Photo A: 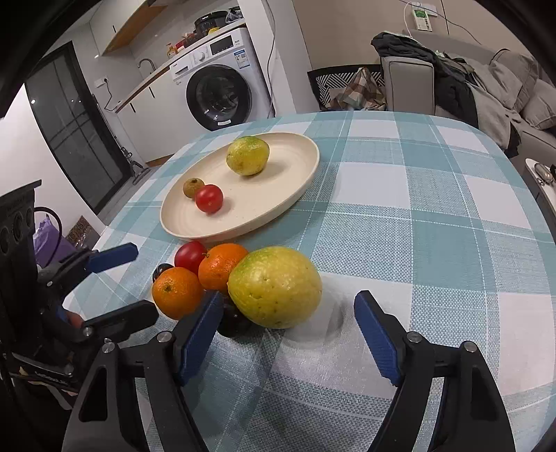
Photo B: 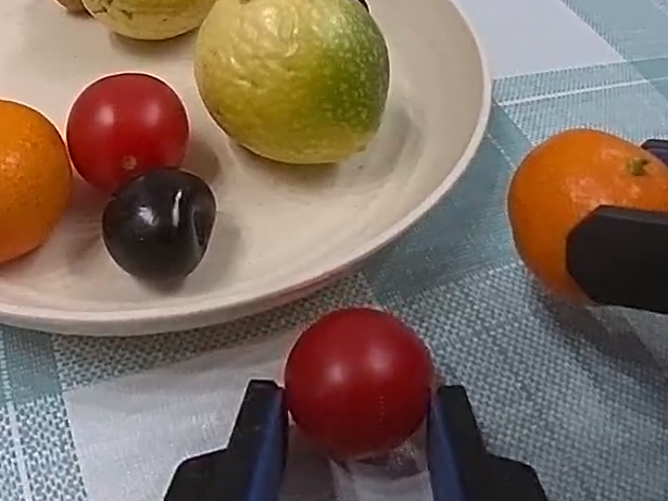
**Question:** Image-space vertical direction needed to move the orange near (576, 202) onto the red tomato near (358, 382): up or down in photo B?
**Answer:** down

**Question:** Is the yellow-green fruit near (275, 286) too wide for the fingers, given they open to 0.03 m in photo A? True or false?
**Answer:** true

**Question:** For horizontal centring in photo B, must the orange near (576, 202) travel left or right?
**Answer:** left

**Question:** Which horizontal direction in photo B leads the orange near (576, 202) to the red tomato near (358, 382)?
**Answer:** left

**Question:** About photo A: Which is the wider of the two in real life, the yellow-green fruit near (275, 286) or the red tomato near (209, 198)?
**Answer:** the yellow-green fruit

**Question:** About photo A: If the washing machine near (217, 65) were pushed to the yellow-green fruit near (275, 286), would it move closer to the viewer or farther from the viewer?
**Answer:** closer

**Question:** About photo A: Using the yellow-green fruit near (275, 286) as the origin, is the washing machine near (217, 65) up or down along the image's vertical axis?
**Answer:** up

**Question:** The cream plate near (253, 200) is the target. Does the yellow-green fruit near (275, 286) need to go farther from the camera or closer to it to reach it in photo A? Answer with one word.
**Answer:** farther

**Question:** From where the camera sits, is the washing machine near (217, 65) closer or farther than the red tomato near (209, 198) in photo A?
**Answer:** farther

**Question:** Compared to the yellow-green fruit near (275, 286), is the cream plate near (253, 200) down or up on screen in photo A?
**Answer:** up

